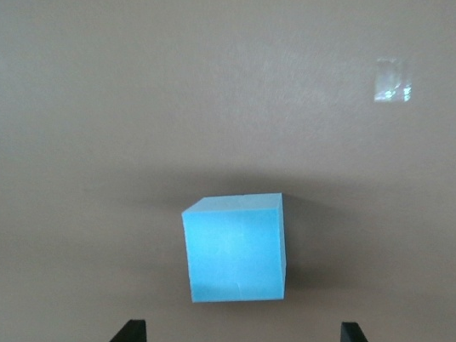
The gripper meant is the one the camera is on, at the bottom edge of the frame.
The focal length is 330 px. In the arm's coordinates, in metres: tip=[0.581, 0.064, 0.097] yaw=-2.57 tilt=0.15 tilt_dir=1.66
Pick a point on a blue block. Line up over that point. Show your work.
Blue block: pixel (235, 246)
Where the gripper would land: (253, 287)
Gap right in the image ≈ -0.010 m
Gap up in the image ≈ 0.028 m
Image right, in the arm's axes = (cos(yaw), sin(yaw)) = (cos(-2.57), sin(-2.57)) = (-0.841, -0.541)
Image up, in the arm's axes = (-sin(yaw), cos(yaw)) = (0.541, -0.841)
Move = gap right · image right + gap up · image up = -0.010 · (-0.841, -0.541) + 0.028 · (0.541, -0.841) = (0.024, -0.018) m
New position = tip + move = (0.581, 0.064) + (0.024, -0.018) = (0.605, 0.046) m
Length of the move = √(0.024² + (-0.018)²) = 0.030 m
Lined up before moving (within 0.02 m)? 0.030 ≥ 0.02, so no
